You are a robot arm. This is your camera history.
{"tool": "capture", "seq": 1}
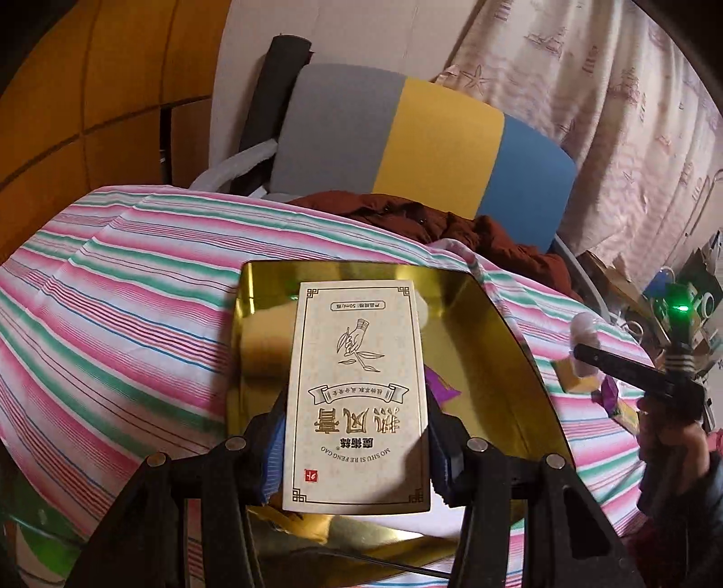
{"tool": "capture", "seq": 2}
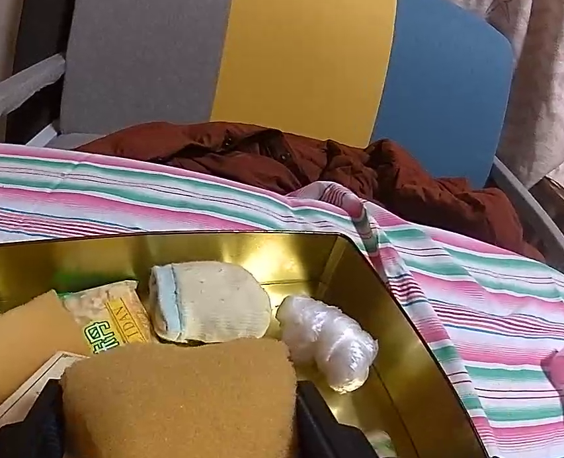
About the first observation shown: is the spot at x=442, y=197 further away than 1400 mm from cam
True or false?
false
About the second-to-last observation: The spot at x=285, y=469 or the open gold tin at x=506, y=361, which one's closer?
The spot at x=285, y=469 sits closer.
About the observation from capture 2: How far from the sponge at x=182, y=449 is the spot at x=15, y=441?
Roughly 38 mm.
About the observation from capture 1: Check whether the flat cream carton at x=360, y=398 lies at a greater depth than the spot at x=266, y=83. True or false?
false
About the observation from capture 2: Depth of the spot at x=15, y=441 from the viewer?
Maybe 65 mm.
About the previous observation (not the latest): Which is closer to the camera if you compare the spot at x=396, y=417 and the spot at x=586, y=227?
That's the spot at x=396, y=417.
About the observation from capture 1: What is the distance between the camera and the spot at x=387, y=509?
That's 76 mm.
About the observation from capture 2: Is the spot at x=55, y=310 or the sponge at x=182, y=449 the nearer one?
The sponge at x=182, y=449 is closer to the camera.
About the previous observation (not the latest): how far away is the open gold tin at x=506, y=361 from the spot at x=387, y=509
The distance is about 257 mm.
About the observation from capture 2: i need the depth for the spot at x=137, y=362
89 mm from the camera.
